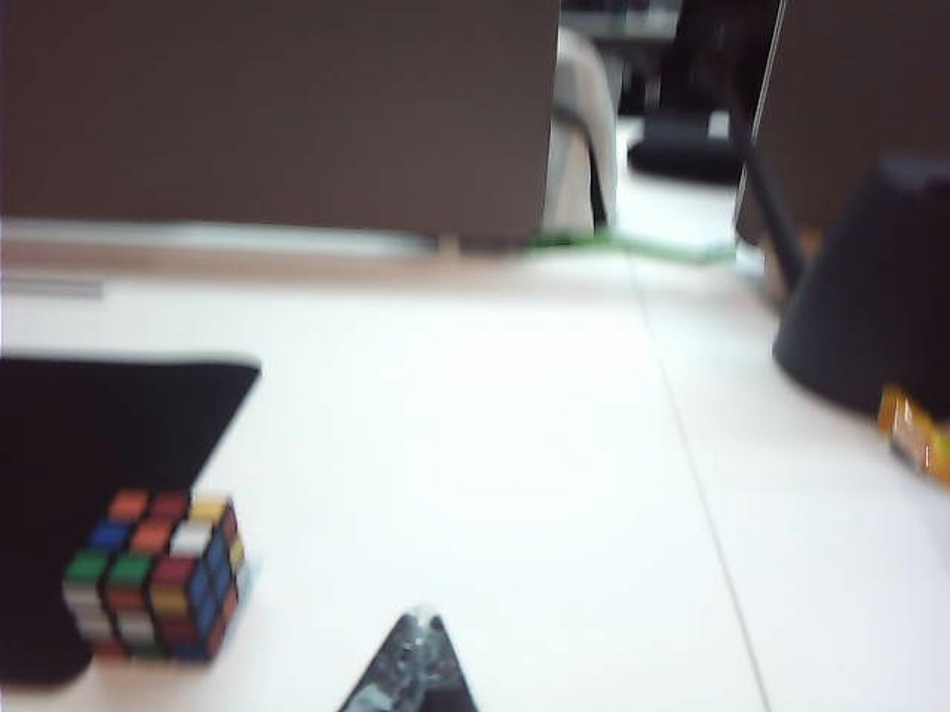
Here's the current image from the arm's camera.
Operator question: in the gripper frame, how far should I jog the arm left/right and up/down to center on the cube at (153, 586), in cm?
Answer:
It's 13.5 cm to the left and 15.6 cm down.
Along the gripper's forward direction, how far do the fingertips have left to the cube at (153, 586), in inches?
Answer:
5.2 in or so.
